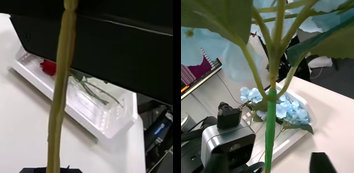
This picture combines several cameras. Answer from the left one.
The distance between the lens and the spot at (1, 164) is 50.5 cm.
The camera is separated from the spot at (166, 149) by 126.7 cm.
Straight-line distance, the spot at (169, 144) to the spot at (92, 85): 49.3 cm.
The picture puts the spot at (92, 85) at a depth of 97.1 cm.
